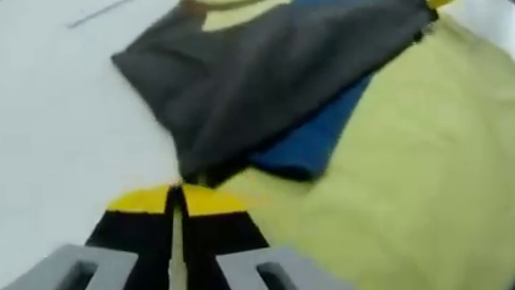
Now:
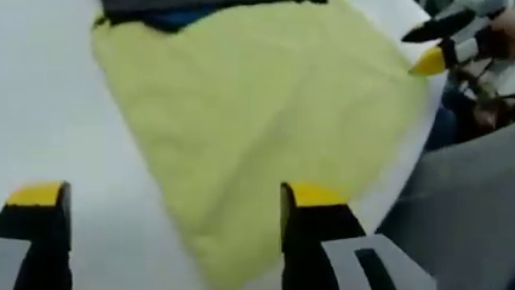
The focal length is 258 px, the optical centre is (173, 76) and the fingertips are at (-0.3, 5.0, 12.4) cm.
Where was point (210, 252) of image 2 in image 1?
out of view
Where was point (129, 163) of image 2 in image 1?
out of view
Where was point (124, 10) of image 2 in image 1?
[217, 151]
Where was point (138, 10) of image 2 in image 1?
[241, 148]
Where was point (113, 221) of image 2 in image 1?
out of view
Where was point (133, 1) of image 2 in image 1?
[223, 125]
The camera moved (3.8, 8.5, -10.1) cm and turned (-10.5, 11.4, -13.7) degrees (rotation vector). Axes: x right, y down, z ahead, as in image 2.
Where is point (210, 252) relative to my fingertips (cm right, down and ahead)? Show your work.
Same point in image 1: out of view, so can't triangulate
Estimated depth ≈ 12.2 cm
Right of the camera ≈ 2.2 cm
Down from the camera ≈ 10.1 cm
Offset = (right, down, depth) - fingertips = (2.2, 10.1, 12.2) - (-0.3, 5.0, 12.4) = (2.5, 5.1, -0.2) cm
Between the fingers? no
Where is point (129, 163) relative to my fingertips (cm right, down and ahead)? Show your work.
Same point in image 1: out of view, so can't triangulate
Estimated depth ≈ 15.5 cm
Right of the camera ≈ -2.8 cm
Down from the camera ≈ 5.5 cm
Offset = (right, down, depth) - fingertips = (-2.8, 5.5, 15.5) - (-0.3, 5.0, 12.4) = (-2.5, 0.5, 3.1) cm
Between the fingers? no
